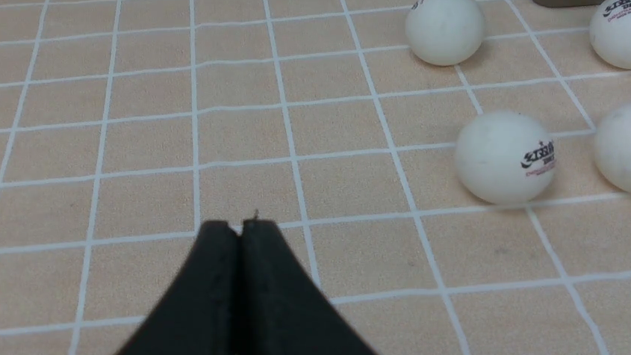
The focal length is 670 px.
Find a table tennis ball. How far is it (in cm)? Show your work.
Position in the image: (506, 144)
Edges: (505, 110), (505, 203)
Size in the image = 203 − 110 = 93 px
Real size ≈ 3.8 cm
Distance = focal length × real size ÷ size in the image = 670 × 3.8 ÷ 93 = 27.4 cm
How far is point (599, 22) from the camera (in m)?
0.344
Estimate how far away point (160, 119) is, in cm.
35.3
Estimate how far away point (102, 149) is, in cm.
34.0
